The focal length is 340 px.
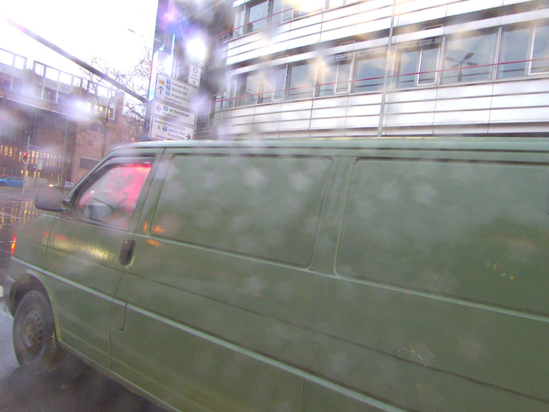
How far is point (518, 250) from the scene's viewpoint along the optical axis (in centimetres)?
114

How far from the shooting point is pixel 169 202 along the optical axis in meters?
2.10

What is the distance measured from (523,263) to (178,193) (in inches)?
69.1

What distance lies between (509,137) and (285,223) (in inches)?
37.5

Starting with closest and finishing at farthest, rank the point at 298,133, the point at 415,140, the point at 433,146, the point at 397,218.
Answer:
1. the point at 397,218
2. the point at 433,146
3. the point at 415,140
4. the point at 298,133

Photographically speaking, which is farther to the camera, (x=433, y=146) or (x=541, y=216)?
(x=433, y=146)

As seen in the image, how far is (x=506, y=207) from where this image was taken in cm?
112

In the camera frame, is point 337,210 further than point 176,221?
No

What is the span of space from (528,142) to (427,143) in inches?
14.1

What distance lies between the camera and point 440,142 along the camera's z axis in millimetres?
1379

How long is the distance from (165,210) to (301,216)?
38.9 inches

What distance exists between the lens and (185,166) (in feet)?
6.97

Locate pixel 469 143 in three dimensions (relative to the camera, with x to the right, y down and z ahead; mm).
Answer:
(758, -235, 1292)

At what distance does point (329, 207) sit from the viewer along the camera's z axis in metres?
1.40

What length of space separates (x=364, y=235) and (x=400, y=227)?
23cm

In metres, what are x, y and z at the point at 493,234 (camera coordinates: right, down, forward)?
(0.74, 0.09, 1.11)

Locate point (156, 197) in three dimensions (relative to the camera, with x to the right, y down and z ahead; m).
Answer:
(-0.74, -0.05, 2.15)

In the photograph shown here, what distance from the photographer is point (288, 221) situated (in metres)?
1.51

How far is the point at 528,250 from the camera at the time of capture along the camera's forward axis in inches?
40.3

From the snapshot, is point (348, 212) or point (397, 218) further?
point (348, 212)

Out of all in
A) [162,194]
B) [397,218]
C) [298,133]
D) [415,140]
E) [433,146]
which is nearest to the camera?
[397,218]

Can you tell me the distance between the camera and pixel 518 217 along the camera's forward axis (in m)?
1.19

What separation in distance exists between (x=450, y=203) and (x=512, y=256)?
0.91 ft
